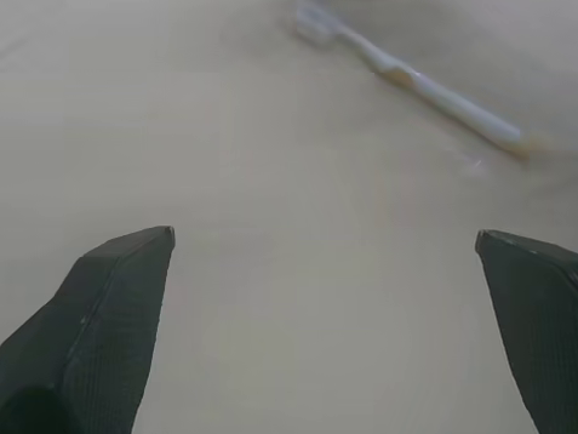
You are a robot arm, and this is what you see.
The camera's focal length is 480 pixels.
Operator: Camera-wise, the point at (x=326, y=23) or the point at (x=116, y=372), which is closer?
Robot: the point at (x=116, y=372)
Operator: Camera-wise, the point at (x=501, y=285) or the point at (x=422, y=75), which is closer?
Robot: the point at (x=501, y=285)
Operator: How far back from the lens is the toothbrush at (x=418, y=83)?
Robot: 290 mm
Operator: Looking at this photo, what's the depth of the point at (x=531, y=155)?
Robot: 278 mm
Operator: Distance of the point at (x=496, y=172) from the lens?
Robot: 271 mm
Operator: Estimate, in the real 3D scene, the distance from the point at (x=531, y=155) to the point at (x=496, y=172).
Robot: 28 mm
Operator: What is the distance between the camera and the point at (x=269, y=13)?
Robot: 304 mm
